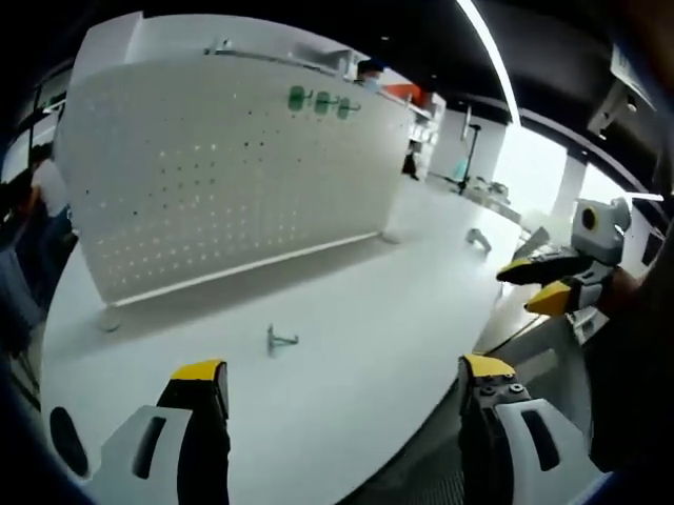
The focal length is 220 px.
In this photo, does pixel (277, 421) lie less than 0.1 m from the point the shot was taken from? No
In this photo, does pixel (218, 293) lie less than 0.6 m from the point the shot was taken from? Yes
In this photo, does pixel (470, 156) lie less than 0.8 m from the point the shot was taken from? No
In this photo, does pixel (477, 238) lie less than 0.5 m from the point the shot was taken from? No
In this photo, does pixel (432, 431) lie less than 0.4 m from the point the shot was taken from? Yes
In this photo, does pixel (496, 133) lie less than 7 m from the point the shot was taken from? Yes
